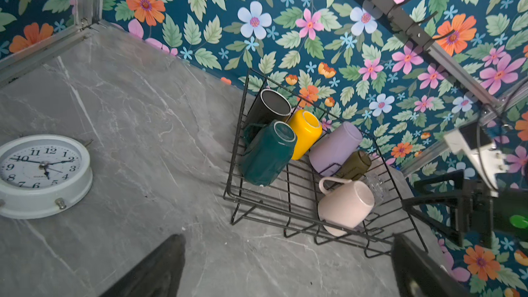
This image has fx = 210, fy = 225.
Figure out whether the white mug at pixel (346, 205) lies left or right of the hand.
right
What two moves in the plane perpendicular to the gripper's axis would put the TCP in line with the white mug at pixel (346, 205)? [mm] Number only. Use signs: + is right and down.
[116, 228]
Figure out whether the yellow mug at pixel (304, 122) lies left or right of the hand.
right
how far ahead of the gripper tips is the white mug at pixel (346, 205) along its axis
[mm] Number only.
241
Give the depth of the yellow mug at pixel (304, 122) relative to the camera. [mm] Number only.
478
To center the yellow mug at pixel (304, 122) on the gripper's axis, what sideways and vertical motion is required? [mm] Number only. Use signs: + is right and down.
[39, 118]
